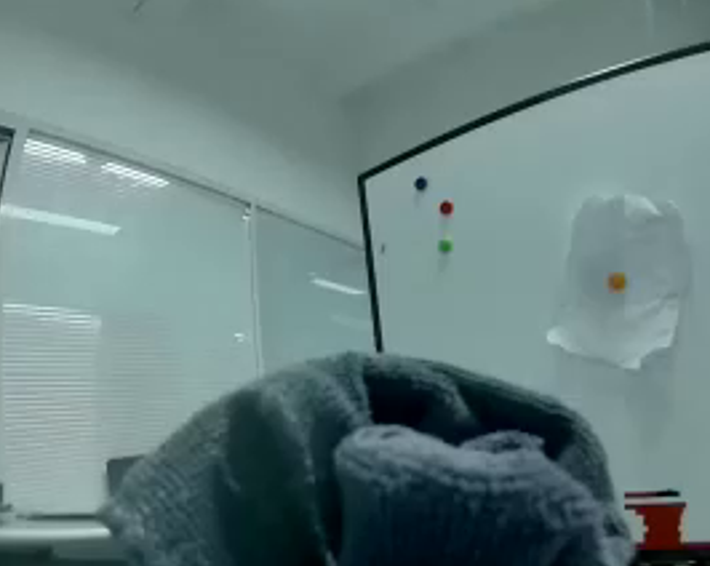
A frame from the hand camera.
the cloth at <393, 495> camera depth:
5.9cm
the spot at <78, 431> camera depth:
141.3cm
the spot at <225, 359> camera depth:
210.4cm
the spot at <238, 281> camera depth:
231.5cm
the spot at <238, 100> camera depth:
261.3cm
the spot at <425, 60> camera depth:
323.5cm
